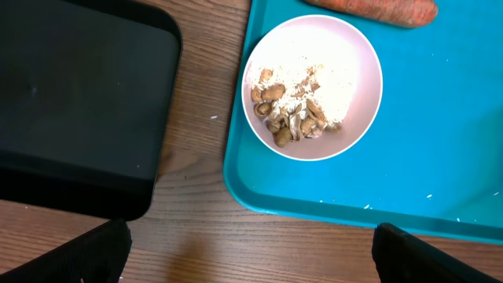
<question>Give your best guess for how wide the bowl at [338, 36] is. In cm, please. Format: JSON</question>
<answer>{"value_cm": 12.0}</answer>
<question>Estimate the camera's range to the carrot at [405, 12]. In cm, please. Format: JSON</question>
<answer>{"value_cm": 22.5}</answer>
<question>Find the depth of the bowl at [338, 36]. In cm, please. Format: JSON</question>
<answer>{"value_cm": 21.3}</answer>
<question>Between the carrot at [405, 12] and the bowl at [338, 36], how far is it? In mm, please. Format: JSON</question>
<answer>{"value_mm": 71}</answer>
